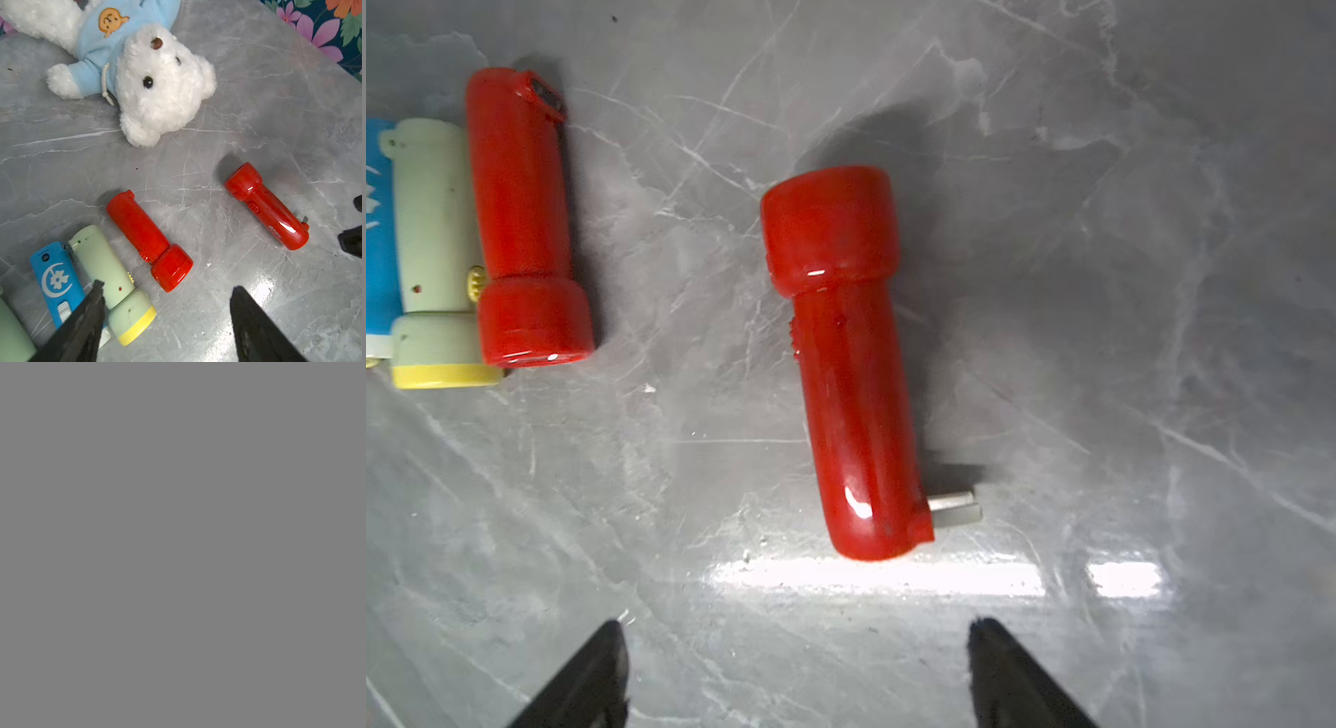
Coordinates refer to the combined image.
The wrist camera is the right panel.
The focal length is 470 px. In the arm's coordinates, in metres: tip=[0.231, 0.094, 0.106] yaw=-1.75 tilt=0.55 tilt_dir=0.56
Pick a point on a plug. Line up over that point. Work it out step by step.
Plug: pixel (956, 511)
Where the gripper would land: (865, 530)
Error right in the picture: about 0.025 m
Error up in the picture: about 0.000 m
Picture right, in the arm's axes = (cos(yaw), sin(yaw)) = (cos(-1.75), sin(-1.75)) = (-0.178, -0.984)
Picture up, in the arm's axes = (-sin(yaw), cos(yaw)) = (0.984, -0.178)
Move = error right * picture right + error up * picture up = 0.025 * (-0.178, -0.984) + 0.000 * (0.984, -0.178) = (-0.004, -0.025) m
Target = tip + move = (0.231, 0.094) + (-0.004, -0.025) = (0.227, 0.069) m
Distance to move = sqrt((-0.004)^2 + (-0.025)^2) = 0.025 m
Lined up already (within 0.02 m)? 0.025 >= 0.02, so no
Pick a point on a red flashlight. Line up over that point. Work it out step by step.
Red flashlight: pixel (848, 374)
Where the gripper would land: (865, 530)
Error right in the picture: about -0.007 m
Error up in the picture: about 0.048 m
Picture right, in the arm's axes = (cos(yaw), sin(yaw)) = (cos(-1.75), sin(-1.75)) = (-0.178, -0.984)
Picture up, in the arm's axes = (-sin(yaw), cos(yaw)) = (0.984, -0.178)
Move = error right * picture right + error up * picture up = -0.007 * (-0.178, -0.984) + 0.048 * (0.984, -0.178) = (0.048, -0.002) m
Target = tip + move = (0.231, 0.094) + (0.048, -0.002) = (0.279, 0.092) m
Distance to move = sqrt(0.048^2 + (-0.002)^2) = 0.048 m
Lined up already (within 0.02 m)? 0.048 >= 0.02, so no
